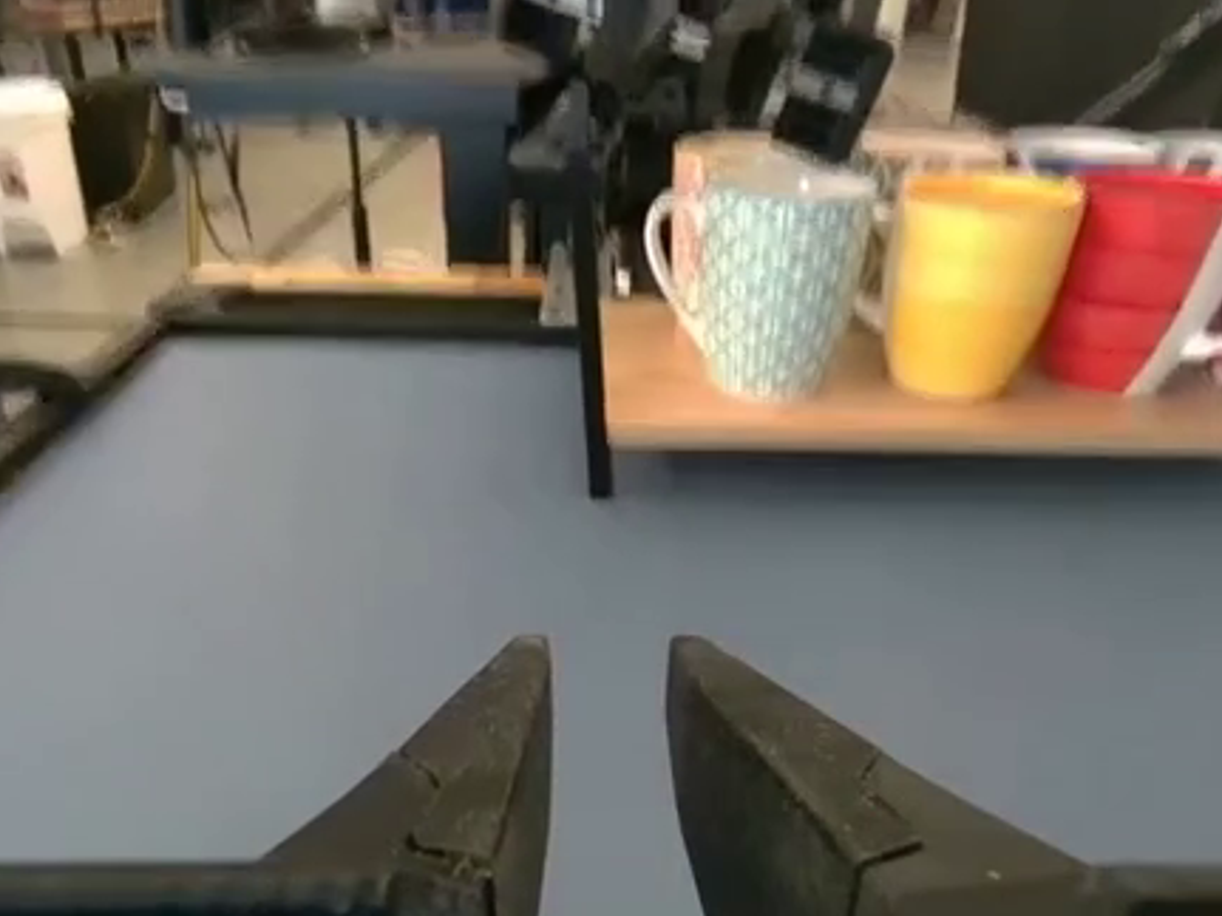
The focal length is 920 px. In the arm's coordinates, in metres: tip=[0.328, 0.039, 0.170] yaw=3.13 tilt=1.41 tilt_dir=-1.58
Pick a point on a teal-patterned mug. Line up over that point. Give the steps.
Teal-patterned mug: at (775, 270)
Going straight down, the gripper lands: below the image
Offset right in the image ≈ 0.108 m
Offset up in the image ≈ 0.355 m
Image right, in the arm's axes = (cos(yaw), sin(yaw)) = (cos(3.13), sin(3.13)) = (-1.000, 0.012)
Image up, in the arm's axes = (-sin(yaw), cos(yaw)) = (-0.012, -1.000)
Move = offset right × image right + offset up × image up = 0.108 × (-1.000, 0.012) + 0.355 × (-0.012, -1.000) = (-0.112, -0.354) m
Goal = tip + move = (0.328, 0.039) + (-0.112, -0.354) = (0.216, -0.315) m
Length of the move = √((-0.112)² + (-0.354)²) = 0.371 m
Lined up already (within 0.02 m)? 0.371 ≥ 0.02, so no
